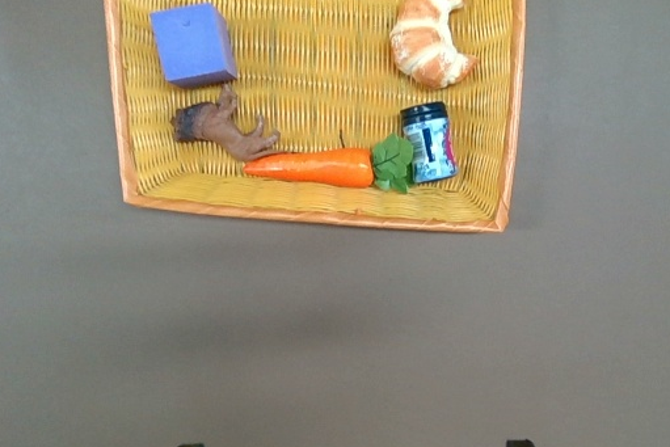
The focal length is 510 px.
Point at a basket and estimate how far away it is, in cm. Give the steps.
Position in the image: (308, 12)
Opposite edges: (112, 89), (519, 89)
Size in pixels = 519 - 112 = 407 px
Real size ≈ 39.4 cm
Depth = focal length × real size / size in pixels = 510 × 39.4 / 407 = 49.4 cm
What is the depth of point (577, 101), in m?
0.561
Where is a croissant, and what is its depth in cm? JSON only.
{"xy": [425, 53], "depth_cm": 50.4}
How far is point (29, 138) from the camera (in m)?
0.558
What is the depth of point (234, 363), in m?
0.609
